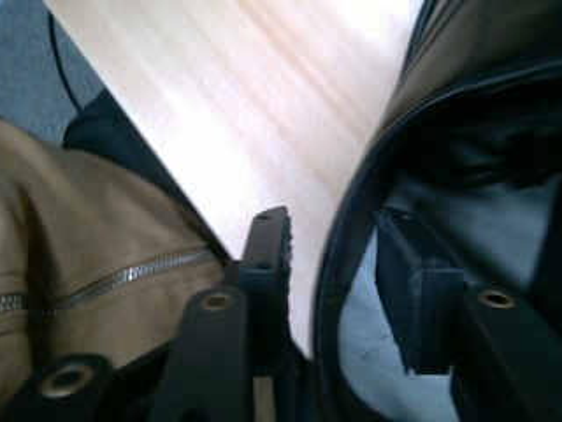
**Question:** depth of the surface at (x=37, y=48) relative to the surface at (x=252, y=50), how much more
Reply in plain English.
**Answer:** Seen from the camera, the surface at (x=37, y=48) lies further off than the surface at (x=252, y=50) by about 30.5 inches.

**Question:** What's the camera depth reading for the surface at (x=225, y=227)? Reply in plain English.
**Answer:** The camera is separated from the surface at (x=225, y=227) by 7.5 inches.

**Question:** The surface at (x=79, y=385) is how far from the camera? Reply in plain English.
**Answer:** From where the picture was taken, the surface at (x=79, y=385) is about 2.1 inches away.

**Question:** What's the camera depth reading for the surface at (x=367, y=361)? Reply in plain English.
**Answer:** Relative to the camera, the surface at (x=367, y=361) sits at a depth of 6.6 inches.

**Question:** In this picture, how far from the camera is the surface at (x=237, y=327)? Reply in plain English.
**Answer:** The camera sees the surface at (x=237, y=327) at a depth of 2.4 inches.

